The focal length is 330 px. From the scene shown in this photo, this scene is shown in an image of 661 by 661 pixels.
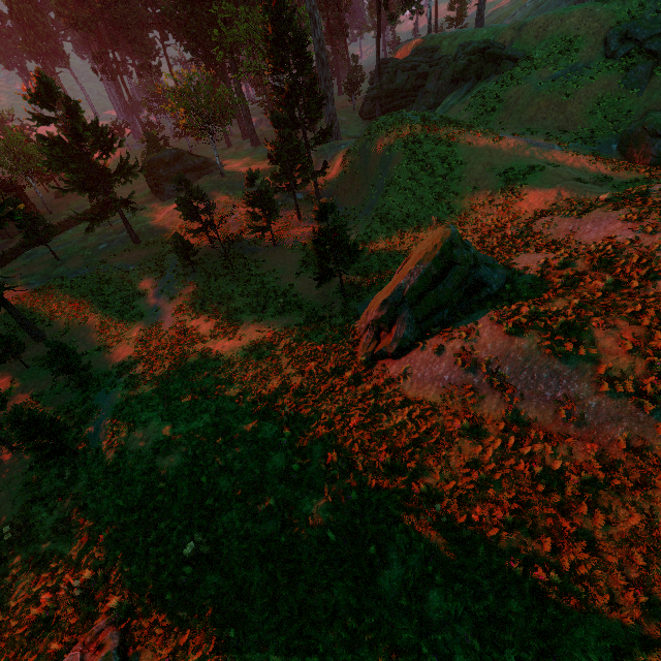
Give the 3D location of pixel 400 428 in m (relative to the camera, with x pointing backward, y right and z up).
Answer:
(-10.30, 2.17, -3.04)

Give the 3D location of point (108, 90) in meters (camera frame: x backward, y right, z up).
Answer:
(-74.38, -49.85, 54.04)

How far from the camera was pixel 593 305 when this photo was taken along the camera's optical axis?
9.96 metres

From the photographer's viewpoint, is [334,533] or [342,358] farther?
[342,358]

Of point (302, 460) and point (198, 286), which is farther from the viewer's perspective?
point (198, 286)

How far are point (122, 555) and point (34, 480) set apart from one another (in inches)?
312

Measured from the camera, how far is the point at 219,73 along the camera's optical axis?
49.7m

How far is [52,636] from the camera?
8805 millimetres

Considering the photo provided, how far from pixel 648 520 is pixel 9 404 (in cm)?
2901

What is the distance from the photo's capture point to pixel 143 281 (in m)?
29.7

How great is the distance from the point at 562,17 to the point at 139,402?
4176 centimetres

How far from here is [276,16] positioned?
2373 centimetres

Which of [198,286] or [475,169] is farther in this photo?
[198,286]

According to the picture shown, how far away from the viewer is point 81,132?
27094 millimetres

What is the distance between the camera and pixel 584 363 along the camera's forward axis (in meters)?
8.72

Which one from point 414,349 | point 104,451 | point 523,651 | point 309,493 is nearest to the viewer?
point 523,651

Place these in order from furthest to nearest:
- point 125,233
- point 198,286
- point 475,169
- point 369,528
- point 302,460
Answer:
point 125,233
point 198,286
point 475,169
point 302,460
point 369,528

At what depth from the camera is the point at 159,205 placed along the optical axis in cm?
4056

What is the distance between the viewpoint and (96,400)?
60.4 ft

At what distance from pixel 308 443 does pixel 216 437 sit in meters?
4.46

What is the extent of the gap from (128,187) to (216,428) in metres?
49.5

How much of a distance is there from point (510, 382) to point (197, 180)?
4242 centimetres

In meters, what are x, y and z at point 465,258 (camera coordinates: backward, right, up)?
(-12.20, 4.98, 2.65)
